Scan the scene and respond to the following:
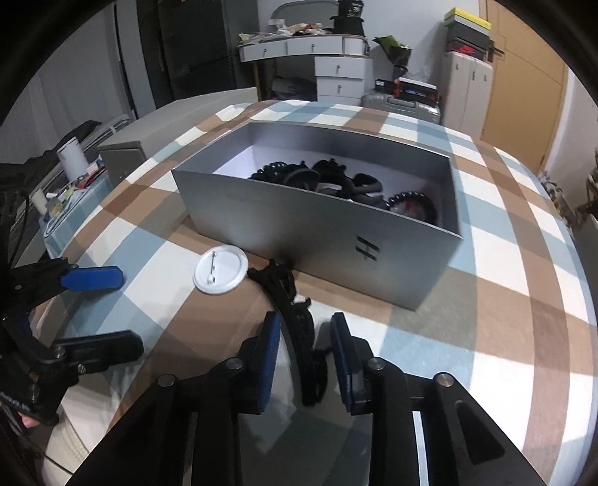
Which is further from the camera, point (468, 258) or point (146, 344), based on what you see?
point (468, 258)

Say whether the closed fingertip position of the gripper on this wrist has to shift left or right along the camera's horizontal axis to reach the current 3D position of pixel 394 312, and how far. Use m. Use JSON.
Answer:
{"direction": "right", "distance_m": 0.053}

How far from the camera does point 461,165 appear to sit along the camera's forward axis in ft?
0.847

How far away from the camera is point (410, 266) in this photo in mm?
106

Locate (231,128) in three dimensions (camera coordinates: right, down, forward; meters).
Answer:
(-0.137, -0.245, 0.363)

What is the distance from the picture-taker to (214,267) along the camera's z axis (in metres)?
0.156

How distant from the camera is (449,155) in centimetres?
27.7

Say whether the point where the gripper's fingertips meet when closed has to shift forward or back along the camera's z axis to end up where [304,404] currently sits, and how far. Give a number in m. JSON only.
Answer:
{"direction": "back", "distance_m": 0.029}

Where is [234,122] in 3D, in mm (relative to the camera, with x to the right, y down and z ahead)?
(-139, -272, 383)

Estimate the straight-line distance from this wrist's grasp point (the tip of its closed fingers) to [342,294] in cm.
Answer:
3.0

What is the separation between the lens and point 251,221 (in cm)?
13.8

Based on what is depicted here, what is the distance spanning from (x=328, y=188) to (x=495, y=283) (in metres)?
0.153

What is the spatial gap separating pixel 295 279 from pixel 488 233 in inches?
7.42

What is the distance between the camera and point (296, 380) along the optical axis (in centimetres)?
11.0

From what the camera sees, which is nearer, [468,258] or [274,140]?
[468,258]

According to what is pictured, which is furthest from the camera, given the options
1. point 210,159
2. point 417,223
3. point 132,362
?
point 210,159

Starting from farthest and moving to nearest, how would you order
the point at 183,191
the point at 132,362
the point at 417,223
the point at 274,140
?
the point at 274,140
the point at 183,191
the point at 132,362
the point at 417,223

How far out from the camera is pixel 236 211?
0.449 feet

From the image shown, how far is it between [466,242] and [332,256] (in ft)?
0.429

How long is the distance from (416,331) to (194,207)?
0.175 meters

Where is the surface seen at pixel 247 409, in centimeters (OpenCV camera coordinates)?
(-2.0, 5.1, 6.5)

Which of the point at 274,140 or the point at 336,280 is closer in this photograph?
the point at 336,280

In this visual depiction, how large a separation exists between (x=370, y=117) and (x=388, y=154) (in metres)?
0.310

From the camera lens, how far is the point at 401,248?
0.332ft

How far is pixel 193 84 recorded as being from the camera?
1.499 metres

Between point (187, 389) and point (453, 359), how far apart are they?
0.139m

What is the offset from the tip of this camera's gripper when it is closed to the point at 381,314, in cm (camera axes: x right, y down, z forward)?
(4.5, -0.3, 0.2)
